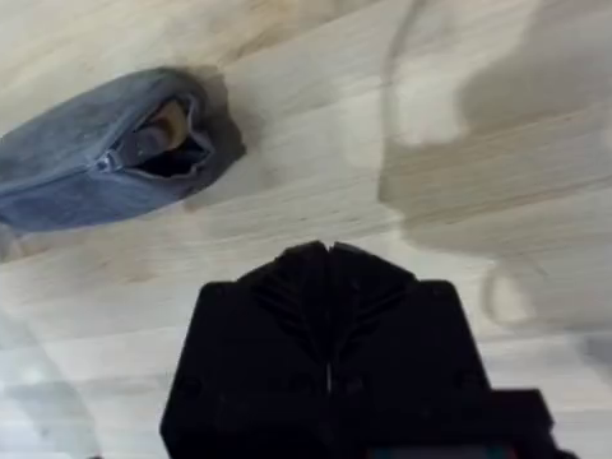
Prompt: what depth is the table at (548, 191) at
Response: Around 26.5 cm.

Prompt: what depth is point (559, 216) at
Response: Around 26.7 cm.

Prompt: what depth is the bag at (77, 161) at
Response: Around 27.8 cm.

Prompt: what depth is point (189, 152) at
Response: Around 30.6 cm.

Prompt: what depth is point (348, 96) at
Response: Around 28.9 cm.

